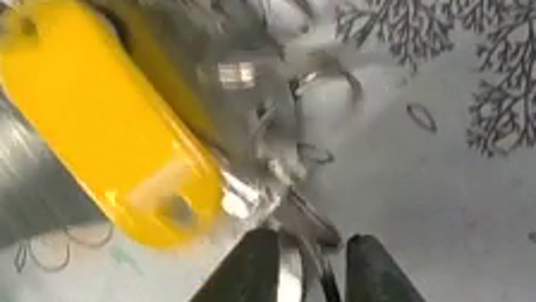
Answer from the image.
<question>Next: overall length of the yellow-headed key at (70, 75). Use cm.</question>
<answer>4.2</answer>
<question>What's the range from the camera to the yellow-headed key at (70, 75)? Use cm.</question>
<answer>13.1</answer>
